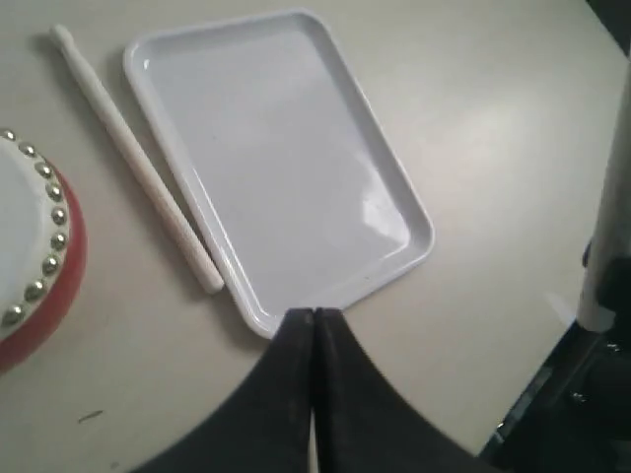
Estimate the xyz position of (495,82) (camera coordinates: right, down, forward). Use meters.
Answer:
(0.199, -0.145, 0.537)

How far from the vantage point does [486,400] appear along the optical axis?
41.2 centimetres

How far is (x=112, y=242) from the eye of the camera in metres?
0.328

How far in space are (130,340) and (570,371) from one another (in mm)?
374

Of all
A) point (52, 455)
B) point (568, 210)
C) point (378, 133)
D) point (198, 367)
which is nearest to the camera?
point (52, 455)

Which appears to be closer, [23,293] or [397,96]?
[23,293]

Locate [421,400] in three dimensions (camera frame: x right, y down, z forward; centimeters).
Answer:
(8.5, 14.7, 38.7)

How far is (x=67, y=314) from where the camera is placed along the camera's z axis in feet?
0.999

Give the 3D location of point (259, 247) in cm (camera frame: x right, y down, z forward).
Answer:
(-4.1, 2.5, 36.8)

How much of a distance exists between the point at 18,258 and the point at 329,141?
27.1cm

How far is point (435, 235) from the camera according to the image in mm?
440

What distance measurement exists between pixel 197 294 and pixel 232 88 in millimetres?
171

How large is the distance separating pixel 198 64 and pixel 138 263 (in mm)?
169

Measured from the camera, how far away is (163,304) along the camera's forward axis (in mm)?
328

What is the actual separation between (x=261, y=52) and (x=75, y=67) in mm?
150

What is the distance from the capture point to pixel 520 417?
1.390ft

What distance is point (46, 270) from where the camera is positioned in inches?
8.52

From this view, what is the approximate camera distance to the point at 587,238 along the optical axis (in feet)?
1.714

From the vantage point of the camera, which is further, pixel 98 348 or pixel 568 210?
pixel 568 210

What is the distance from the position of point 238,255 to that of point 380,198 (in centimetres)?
14.1

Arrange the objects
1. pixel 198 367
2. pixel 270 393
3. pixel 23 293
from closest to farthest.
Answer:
pixel 270 393 < pixel 23 293 < pixel 198 367

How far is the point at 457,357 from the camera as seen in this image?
413 mm

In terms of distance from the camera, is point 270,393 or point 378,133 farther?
point 378,133
